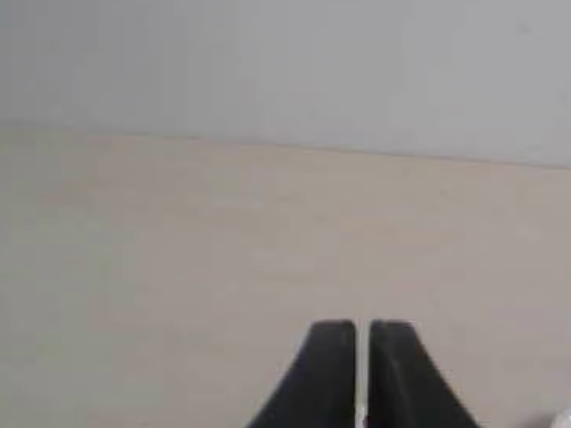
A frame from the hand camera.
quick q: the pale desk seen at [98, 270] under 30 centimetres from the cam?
nope
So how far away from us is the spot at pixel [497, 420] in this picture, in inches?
15.7 inches
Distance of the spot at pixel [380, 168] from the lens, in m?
0.656 metres
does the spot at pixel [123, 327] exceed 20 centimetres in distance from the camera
yep
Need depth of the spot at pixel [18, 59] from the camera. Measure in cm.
65.6 centimetres
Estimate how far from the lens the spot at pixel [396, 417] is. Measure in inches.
3.5 inches
